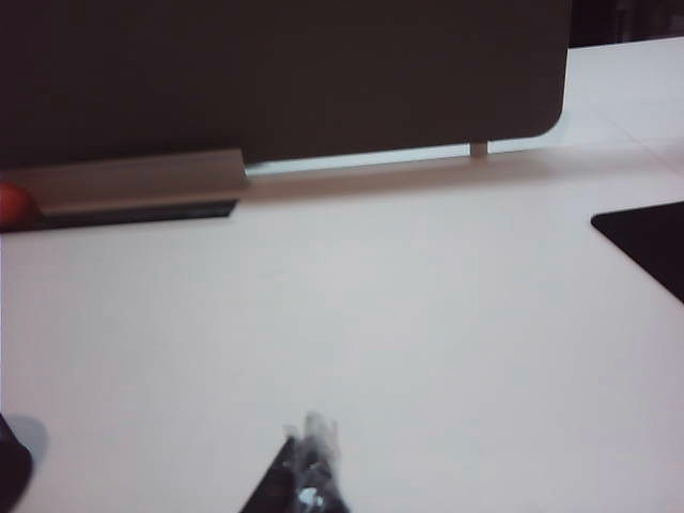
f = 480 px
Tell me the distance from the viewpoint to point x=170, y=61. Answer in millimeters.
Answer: Close to 625 mm.
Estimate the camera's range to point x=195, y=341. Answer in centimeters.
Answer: Somewhere near 39.2 cm.
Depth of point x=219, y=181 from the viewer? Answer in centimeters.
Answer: 67.2 cm or so.
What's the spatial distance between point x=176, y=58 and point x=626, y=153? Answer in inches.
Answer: Just about 23.0 in.
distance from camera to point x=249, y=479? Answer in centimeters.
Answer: Maybe 27.6 cm.
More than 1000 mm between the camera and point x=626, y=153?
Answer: No.
